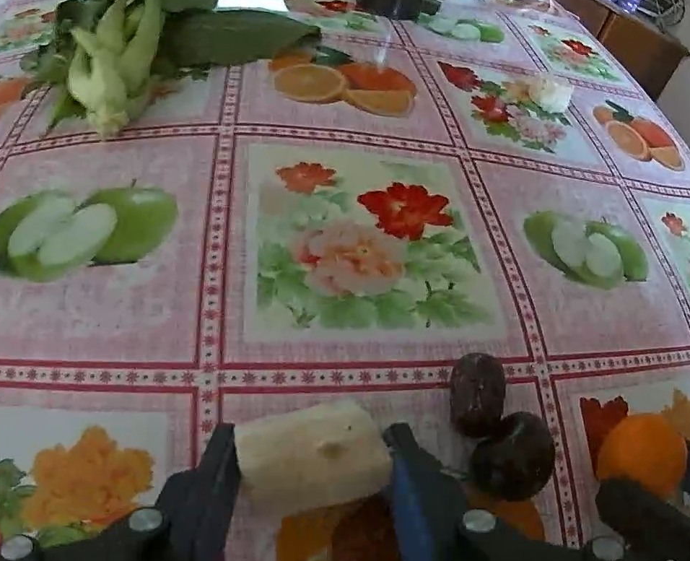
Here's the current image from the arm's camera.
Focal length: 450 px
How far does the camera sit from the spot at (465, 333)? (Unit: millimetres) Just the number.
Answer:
159
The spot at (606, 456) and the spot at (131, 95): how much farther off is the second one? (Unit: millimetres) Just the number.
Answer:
56
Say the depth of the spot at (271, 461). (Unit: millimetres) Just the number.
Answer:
97
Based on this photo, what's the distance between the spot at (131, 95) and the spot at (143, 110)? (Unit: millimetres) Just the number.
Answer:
17
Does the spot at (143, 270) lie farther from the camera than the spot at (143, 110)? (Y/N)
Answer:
N
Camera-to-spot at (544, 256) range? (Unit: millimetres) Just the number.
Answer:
192
